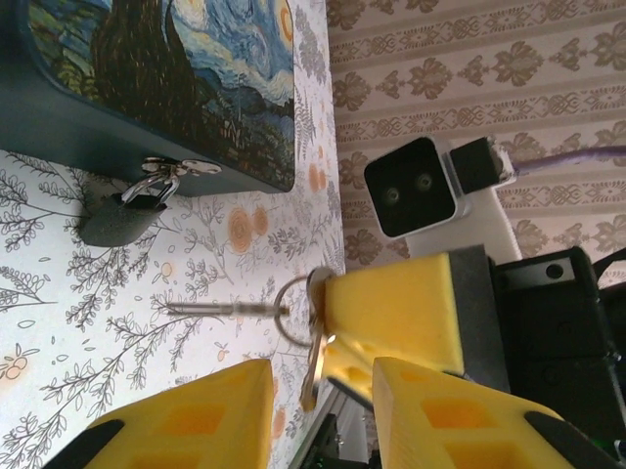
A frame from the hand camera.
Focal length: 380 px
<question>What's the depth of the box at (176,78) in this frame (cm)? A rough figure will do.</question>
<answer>Around 14 cm.</answer>
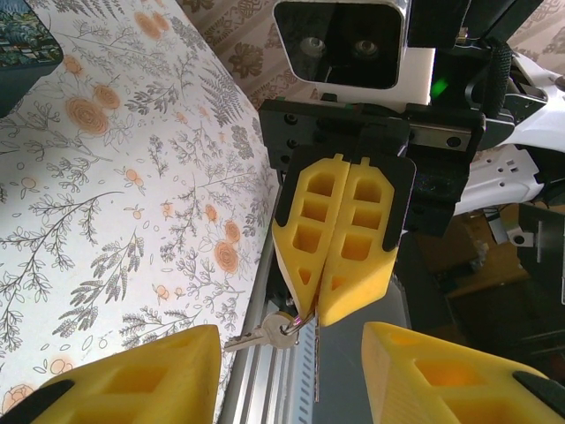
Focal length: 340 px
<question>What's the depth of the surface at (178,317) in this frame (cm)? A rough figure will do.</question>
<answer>Around 31 cm.</answer>
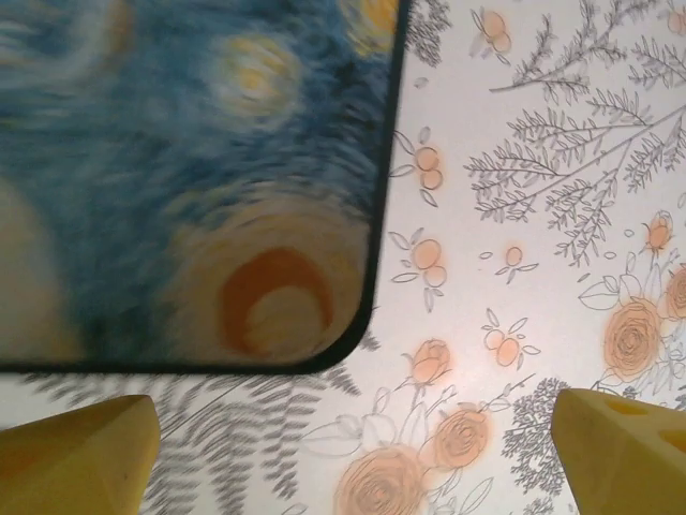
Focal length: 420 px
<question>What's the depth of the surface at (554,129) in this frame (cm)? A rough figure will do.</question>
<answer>Around 18 cm.</answer>
